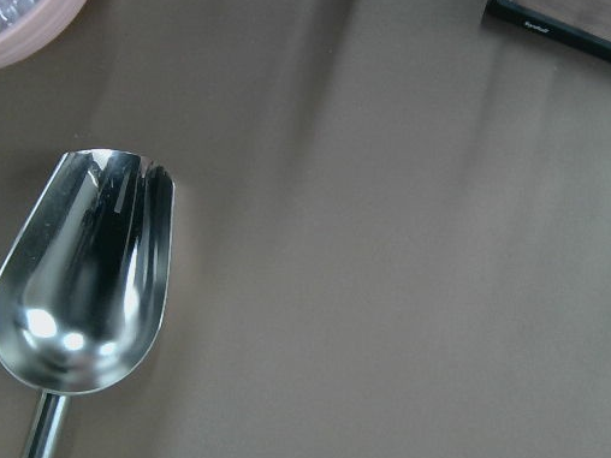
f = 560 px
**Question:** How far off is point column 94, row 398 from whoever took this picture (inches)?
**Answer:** 13.8

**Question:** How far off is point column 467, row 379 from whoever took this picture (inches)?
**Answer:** 14.3

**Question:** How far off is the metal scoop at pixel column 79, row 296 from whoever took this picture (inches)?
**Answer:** 12.8

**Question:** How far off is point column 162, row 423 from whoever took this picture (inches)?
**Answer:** 13.9

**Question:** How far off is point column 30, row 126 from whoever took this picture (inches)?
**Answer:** 13.7

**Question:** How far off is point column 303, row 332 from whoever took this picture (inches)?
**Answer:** 14.1

